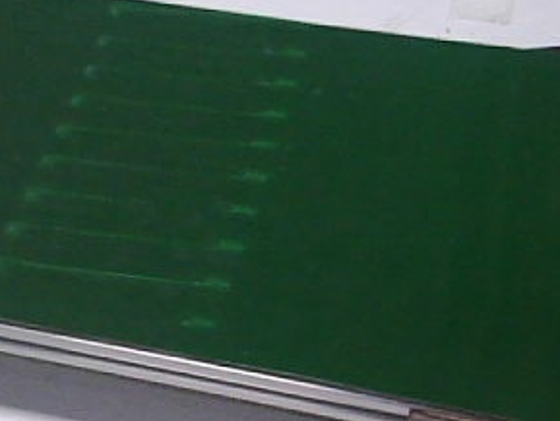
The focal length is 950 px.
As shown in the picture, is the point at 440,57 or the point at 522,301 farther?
the point at 440,57

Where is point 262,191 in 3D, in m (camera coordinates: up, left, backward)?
(0.006, 0.006, -0.324)

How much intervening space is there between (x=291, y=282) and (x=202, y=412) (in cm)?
8.4

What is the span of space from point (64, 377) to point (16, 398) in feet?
0.07

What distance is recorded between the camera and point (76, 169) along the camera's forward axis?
33.6 centimetres

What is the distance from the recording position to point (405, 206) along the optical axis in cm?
31.5

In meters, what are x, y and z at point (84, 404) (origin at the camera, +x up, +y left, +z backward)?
(-0.074, 0.075, -0.365)

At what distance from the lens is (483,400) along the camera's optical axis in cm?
27.2

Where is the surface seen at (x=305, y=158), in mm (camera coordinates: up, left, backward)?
(18, -9, -330)

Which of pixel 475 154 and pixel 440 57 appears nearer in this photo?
pixel 475 154

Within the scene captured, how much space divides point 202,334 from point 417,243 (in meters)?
0.07

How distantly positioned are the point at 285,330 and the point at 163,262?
0.05 metres

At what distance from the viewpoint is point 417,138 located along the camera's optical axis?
33.1 cm

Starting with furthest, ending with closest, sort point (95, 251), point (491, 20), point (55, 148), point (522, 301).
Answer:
point (491, 20), point (55, 148), point (95, 251), point (522, 301)

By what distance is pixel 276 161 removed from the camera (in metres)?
0.33

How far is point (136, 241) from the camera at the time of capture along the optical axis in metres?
0.32

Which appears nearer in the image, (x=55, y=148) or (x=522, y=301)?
(x=522, y=301)

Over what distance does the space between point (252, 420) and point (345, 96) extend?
0.12 m

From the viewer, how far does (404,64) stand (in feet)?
1.15

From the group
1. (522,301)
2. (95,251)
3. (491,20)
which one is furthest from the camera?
(491,20)

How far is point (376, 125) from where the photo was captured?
336 millimetres

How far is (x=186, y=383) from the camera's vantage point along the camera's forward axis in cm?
29.6

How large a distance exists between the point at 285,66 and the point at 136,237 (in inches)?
3.47
